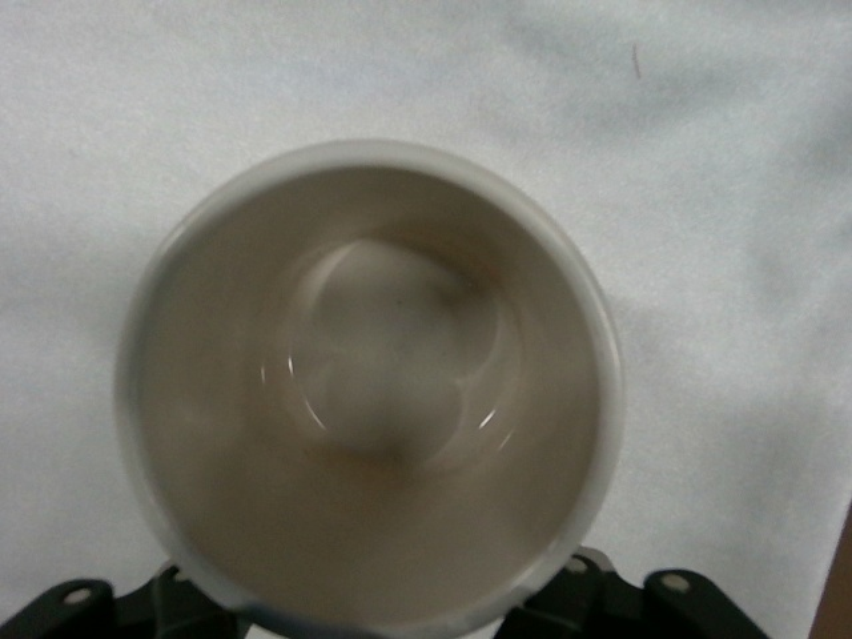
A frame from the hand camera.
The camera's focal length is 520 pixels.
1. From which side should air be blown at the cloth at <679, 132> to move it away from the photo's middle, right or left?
left
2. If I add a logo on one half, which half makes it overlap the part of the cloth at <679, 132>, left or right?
right
